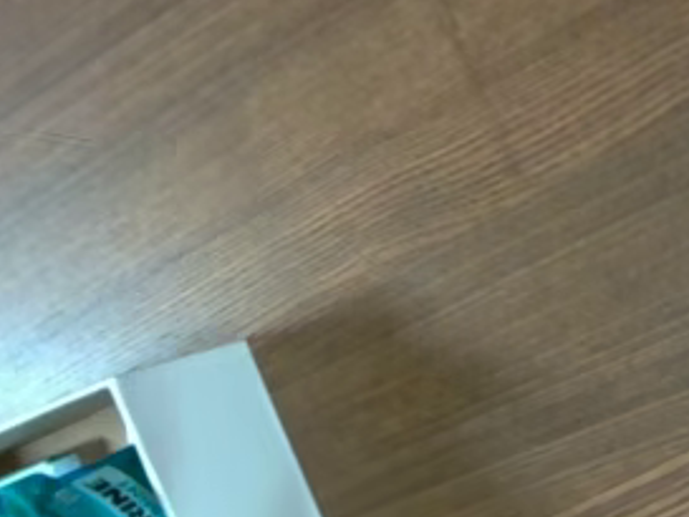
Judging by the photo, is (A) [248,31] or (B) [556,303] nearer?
(B) [556,303]

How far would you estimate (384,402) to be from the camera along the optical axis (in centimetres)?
34.6

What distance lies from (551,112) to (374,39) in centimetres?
8.0

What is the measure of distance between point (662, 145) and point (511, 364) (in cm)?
10.6

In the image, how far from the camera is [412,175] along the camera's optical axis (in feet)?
1.117

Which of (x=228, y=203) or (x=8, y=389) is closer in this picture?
(x=228, y=203)

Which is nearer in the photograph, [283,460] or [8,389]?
[283,460]

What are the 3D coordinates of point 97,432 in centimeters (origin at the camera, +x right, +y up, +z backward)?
(-11.2, -7.9, -38.3)

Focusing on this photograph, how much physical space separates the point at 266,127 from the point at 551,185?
4.92 inches

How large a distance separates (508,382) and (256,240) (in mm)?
124

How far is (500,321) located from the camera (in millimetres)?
331

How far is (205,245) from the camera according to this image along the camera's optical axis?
0.369m

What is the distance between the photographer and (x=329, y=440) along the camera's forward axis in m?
0.354

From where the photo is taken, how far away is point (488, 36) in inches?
12.99

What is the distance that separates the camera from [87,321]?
388mm

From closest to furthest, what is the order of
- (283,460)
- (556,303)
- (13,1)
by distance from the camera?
(556,303) → (283,460) → (13,1)

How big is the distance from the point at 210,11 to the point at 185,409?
0.178 metres

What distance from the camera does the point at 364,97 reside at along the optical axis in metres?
0.346

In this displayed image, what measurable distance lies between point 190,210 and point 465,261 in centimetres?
12.5

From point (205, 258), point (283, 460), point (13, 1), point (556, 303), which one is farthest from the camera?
point (13, 1)

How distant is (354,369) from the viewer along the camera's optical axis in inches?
13.78

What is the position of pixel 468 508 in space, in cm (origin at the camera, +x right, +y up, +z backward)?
(5.2, -10.4, -33.7)

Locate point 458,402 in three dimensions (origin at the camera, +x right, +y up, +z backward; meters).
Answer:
(0.048, -0.060, -0.337)
